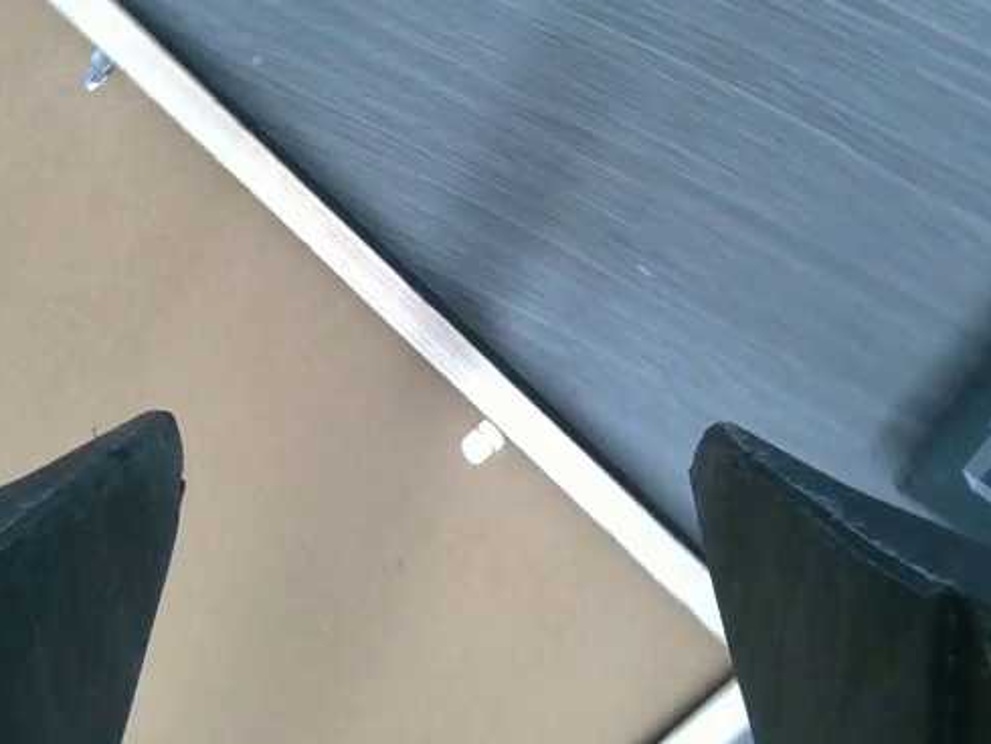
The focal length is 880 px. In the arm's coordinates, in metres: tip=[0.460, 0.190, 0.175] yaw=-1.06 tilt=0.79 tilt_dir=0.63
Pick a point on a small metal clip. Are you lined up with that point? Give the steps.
Small metal clip: pixel (96, 71)
Where the gripper would land if lowered vertically: (497, 344)
Gap right in the picture ≈ -0.140 m
Gap up in the picture ≈ 0.097 m
Picture right, in the arm's axes = (cos(yaw), sin(yaw)) = (cos(-1.06), sin(-1.06)) = (0.489, -0.872)
Picture up, in the arm's axes = (-sin(yaw), cos(yaw)) = (0.872, 0.489)
Move = gap right · picture right + gap up · picture up = -0.140 · (0.489, -0.872) + 0.097 · (0.872, 0.489) = (0.016, 0.170) m
Goal = tip + move = (0.460, 0.190) + (0.016, 0.170) = (0.476, 0.360) m
Length of the move = √(0.016² + 0.170²) = 0.171 m
Lined up (within 0.02 m)? 0.171 ≥ 0.02, so no
